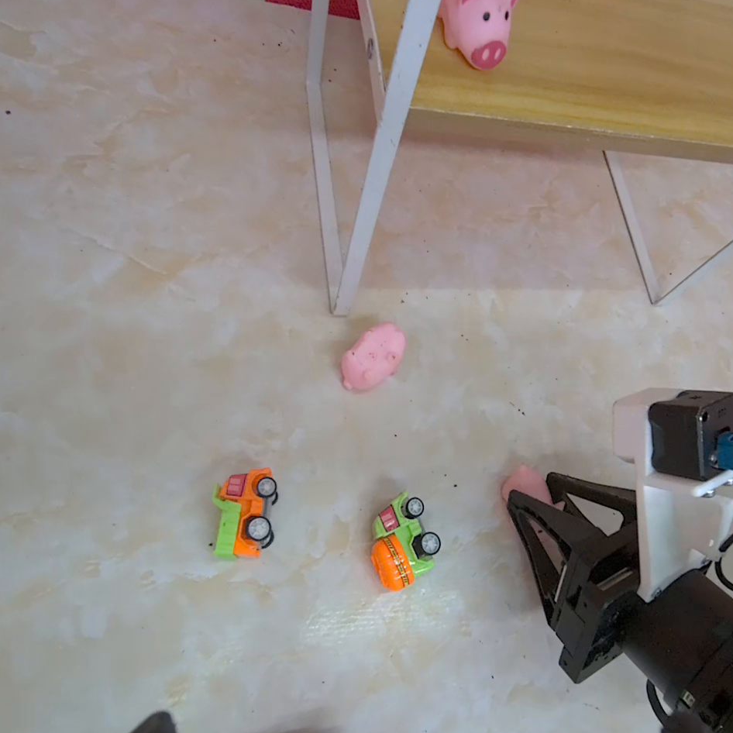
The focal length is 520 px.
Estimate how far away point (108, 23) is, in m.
0.40
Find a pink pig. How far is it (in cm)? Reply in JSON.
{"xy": [373, 359], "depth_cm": 34.0}
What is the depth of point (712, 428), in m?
0.22
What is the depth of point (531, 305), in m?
0.42
